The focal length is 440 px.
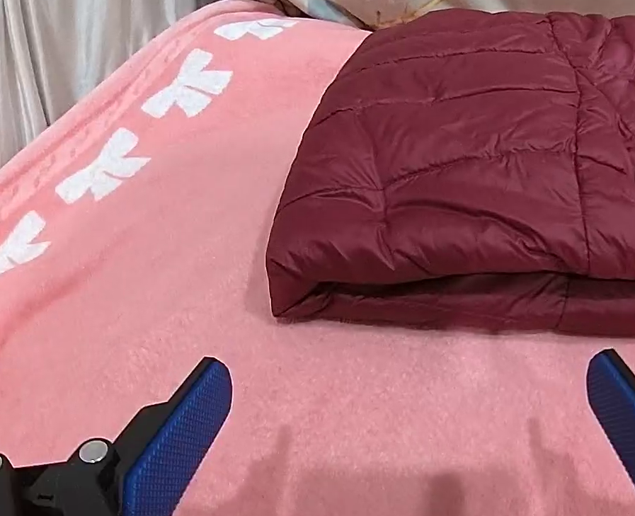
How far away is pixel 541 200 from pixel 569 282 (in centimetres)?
4.2

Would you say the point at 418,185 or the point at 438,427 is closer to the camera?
the point at 438,427

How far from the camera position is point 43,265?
338 mm

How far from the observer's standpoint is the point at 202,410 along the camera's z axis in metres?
0.101

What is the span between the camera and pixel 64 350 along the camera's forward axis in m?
0.258

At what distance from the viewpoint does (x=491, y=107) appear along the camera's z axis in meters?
0.207

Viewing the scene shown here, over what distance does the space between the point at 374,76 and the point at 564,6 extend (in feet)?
1.246

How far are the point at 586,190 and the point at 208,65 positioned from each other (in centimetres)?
49.3

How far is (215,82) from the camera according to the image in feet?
1.653

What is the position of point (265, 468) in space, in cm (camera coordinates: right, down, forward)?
(-2.6, 9.2, 17.5)

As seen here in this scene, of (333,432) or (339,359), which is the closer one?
(333,432)

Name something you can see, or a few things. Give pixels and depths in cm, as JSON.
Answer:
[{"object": "pink blanket", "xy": [406, 405], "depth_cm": 18.4}, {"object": "maroon puffer jacket", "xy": [498, 171], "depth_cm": 18.1}]

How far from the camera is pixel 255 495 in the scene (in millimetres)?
166

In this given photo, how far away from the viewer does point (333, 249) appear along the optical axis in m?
0.202

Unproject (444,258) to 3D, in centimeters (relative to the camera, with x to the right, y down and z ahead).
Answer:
(5.4, 0.1, 18.0)

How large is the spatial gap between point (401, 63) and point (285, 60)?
283 millimetres

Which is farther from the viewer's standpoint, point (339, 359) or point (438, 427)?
point (339, 359)

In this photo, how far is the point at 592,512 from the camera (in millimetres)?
122
